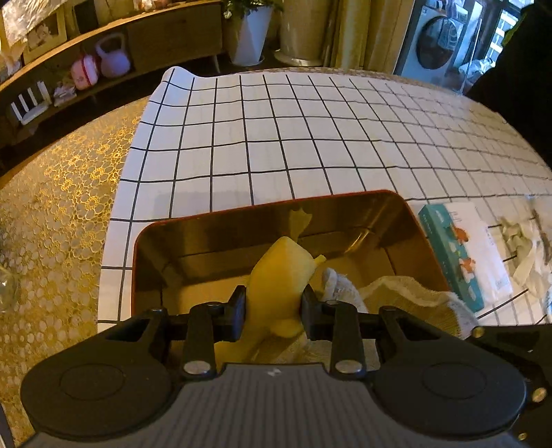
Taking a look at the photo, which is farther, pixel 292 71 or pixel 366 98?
pixel 292 71

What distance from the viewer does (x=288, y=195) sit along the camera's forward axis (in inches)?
9.63

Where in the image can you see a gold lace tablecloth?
[52,213]

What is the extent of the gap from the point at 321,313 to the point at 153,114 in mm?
321

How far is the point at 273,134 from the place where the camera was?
0.291 meters

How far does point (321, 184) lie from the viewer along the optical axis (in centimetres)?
25.4

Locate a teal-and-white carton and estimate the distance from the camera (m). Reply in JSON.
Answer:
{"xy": [466, 254], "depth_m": 0.192}

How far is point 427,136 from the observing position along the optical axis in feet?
1.052

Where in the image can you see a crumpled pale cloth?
(523, 241)

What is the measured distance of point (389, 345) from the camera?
69 millimetres

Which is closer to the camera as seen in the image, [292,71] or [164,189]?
[164,189]

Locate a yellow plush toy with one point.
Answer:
(279, 272)

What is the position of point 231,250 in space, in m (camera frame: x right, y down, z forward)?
(-0.031, 0.016, 0.187)

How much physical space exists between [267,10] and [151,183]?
149.0cm

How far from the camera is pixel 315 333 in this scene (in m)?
0.092

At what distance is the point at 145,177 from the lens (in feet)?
0.799

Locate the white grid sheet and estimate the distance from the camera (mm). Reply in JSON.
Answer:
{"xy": [276, 137], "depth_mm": 288}

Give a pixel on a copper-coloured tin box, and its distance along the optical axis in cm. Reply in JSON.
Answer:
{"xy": [345, 201], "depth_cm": 17.3}

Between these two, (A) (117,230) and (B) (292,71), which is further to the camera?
(B) (292,71)

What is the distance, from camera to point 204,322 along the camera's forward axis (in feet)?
0.280

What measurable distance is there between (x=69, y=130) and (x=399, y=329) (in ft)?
5.544

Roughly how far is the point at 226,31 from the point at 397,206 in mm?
1538

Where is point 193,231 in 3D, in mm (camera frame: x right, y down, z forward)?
(-52, 1, 161)
